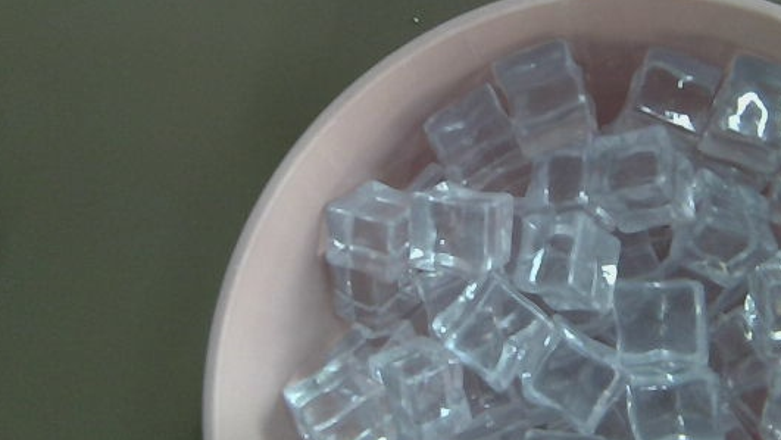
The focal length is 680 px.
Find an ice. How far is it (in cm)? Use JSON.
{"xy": [762, 102], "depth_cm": 17.7}
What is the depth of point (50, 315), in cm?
25.9
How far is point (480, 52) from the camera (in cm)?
17.9
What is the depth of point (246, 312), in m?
0.165
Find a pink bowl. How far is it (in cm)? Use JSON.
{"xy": [275, 325], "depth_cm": 18.2}
